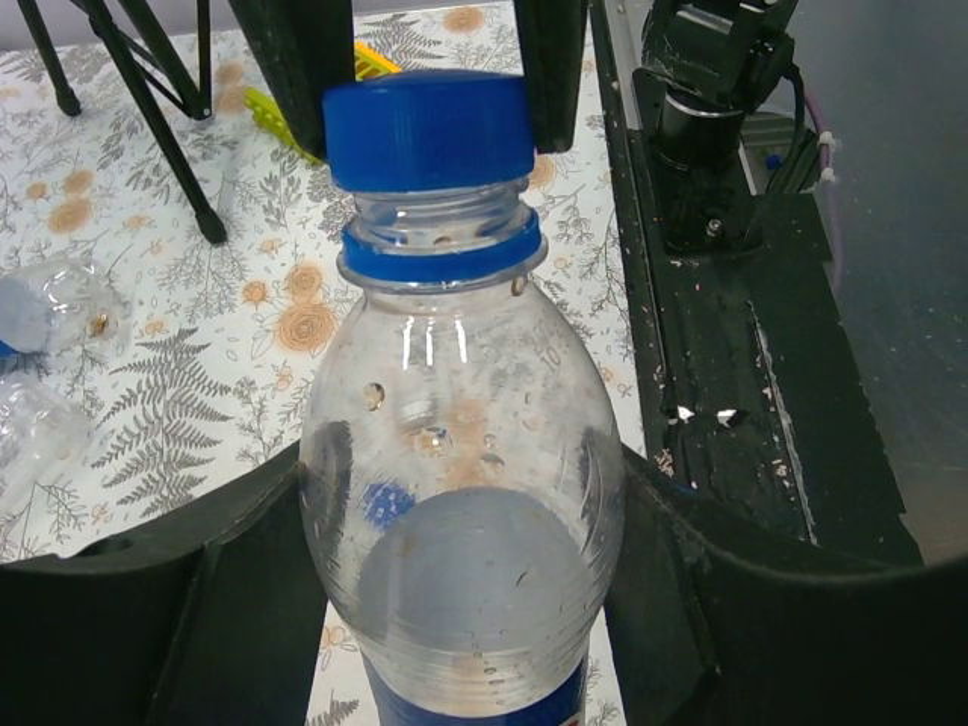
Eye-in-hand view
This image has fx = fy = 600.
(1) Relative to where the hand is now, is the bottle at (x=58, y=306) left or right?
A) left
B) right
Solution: A
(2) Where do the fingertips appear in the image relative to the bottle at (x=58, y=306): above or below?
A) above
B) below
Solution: B
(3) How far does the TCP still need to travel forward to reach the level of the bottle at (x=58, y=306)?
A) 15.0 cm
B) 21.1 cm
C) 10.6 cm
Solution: B
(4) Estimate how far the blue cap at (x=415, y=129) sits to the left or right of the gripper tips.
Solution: left by 0.5 cm
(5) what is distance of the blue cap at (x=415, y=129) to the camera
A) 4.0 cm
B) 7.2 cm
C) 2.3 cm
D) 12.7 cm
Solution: B
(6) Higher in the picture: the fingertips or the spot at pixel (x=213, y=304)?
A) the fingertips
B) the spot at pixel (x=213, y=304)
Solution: B
